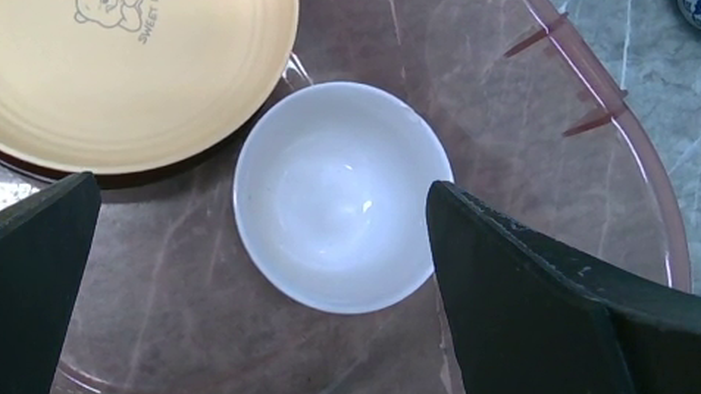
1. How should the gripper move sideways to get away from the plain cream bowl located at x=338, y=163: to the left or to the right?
left
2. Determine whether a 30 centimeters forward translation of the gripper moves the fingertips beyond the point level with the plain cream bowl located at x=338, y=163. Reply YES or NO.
YES
